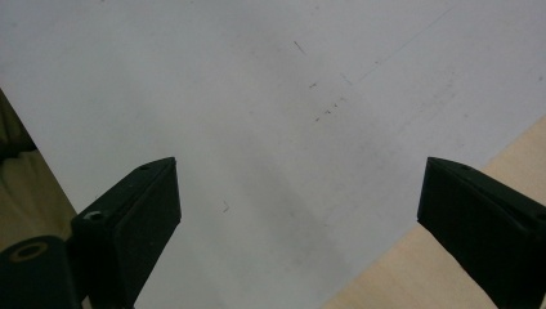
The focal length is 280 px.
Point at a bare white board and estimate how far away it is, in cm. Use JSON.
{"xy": [271, 116], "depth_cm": 24.0}
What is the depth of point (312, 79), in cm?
24.7
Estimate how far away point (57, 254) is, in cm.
5.7
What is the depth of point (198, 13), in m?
0.264
